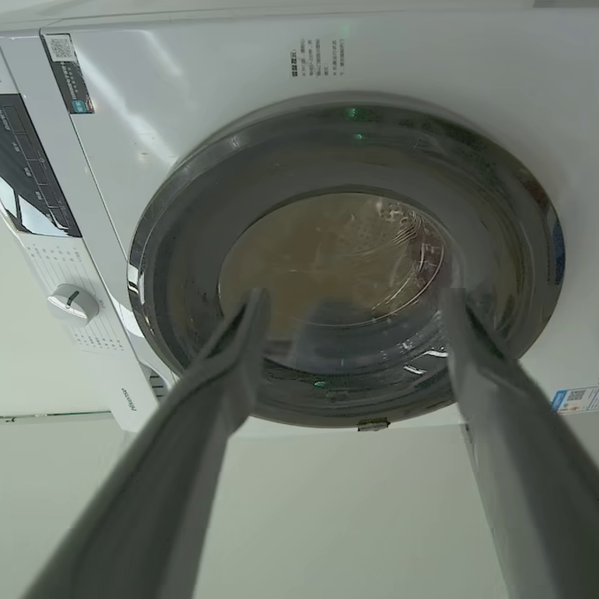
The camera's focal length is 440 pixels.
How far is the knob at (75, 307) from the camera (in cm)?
50.8
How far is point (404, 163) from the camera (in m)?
0.396
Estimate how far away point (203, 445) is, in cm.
7.4
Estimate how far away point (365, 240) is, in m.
0.544
